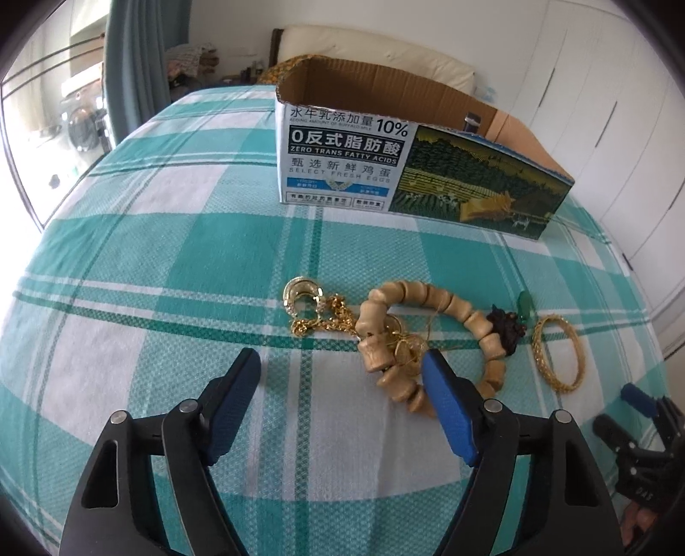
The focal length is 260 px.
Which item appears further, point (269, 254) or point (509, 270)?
point (509, 270)

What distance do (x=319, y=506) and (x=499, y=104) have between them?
3.112 meters

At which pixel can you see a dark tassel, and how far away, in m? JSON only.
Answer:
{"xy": [505, 329], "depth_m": 0.142}

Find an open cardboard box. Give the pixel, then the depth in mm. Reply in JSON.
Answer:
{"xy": [385, 150], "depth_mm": 160}

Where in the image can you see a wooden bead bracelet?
(433, 300)

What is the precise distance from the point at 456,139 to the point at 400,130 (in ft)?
0.134

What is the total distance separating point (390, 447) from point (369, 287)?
92 millimetres

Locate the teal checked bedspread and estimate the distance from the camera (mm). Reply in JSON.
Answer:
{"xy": [171, 265], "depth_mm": 144}

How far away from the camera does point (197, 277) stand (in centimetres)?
14.3

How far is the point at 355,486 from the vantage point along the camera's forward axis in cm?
9.1

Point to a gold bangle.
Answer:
(557, 355)

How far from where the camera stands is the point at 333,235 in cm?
18.2

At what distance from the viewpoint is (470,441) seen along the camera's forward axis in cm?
6.1

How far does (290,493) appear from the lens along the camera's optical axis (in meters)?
0.086

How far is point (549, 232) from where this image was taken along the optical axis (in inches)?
10.10

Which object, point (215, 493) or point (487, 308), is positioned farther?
point (487, 308)

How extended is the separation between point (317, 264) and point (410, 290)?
0.193 ft

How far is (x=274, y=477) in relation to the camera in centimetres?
8.9

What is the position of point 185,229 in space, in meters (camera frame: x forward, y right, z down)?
(0.164, -0.111, -0.038)

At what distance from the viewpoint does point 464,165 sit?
0.166 meters

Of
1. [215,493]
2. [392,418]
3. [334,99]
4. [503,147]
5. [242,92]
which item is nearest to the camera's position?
[215,493]

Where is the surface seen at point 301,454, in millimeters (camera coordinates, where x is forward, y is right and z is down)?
(98, -17, 75)
